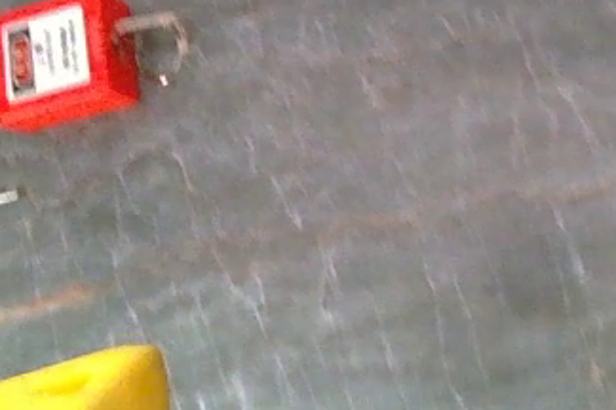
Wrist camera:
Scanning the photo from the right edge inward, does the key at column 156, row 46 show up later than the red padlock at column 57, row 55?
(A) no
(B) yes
A

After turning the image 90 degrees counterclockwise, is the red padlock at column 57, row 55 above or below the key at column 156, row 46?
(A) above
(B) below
B

